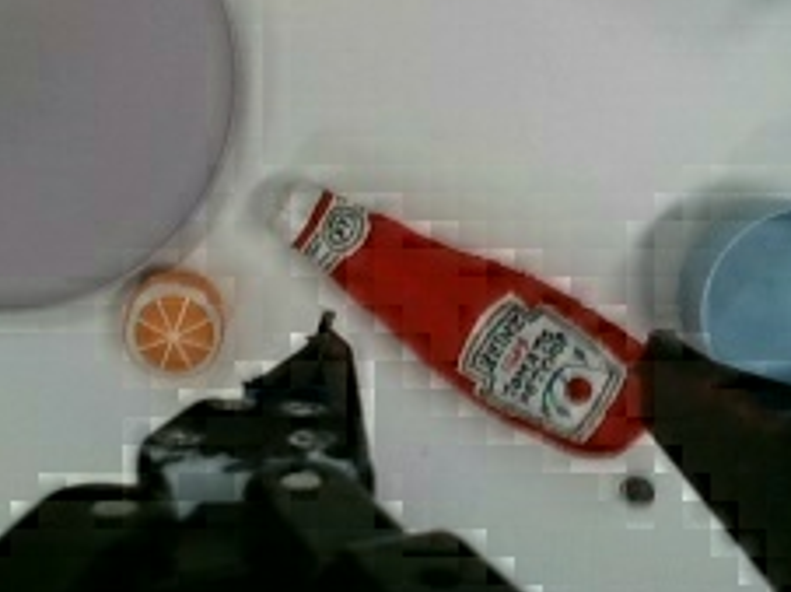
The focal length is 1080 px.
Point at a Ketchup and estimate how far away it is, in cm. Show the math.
Pixel: (463, 320)
Edges: (448, 375), (504, 263)
Span in the image = √((504 - 448)² + (375 - 263)²) = 125 px
Physical span ≈ 6.2 cm
Distance from the camera = focal length × physical span / span in the image = 1080 × 6.2 / 125 = 53.6 cm
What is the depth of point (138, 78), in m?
0.55
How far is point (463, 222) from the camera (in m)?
0.56
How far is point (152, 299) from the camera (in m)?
0.53
